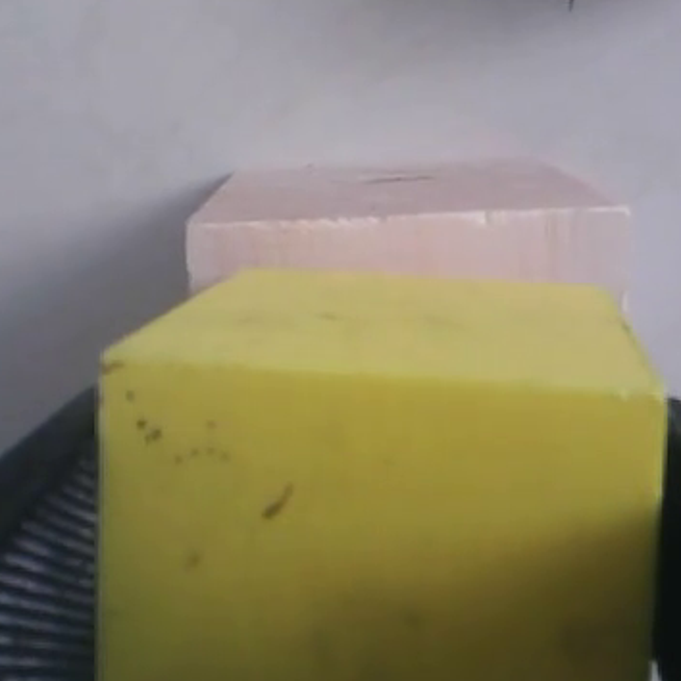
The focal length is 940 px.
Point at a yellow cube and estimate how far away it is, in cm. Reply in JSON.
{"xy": [379, 487], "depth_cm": 9.1}
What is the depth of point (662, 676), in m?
0.10
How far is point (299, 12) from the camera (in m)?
0.24
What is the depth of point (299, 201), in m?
0.19
